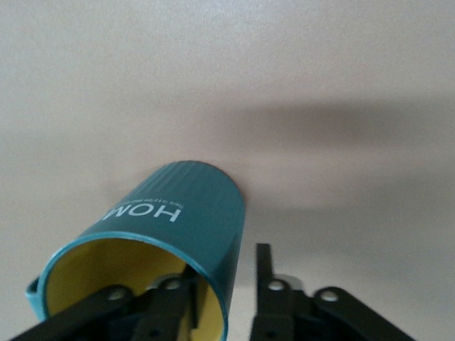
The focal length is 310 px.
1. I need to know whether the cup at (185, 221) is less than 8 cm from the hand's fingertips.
yep
